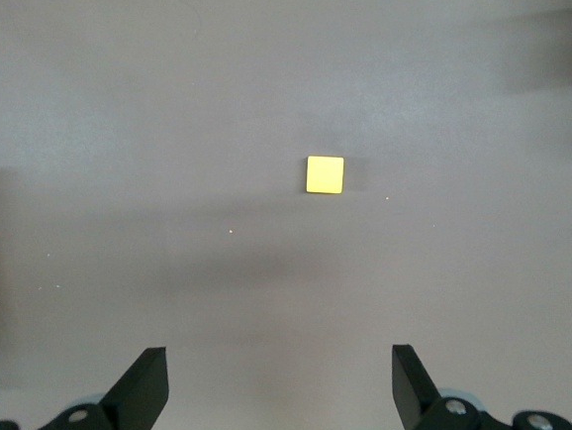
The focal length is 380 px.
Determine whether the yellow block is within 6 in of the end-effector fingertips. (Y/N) N
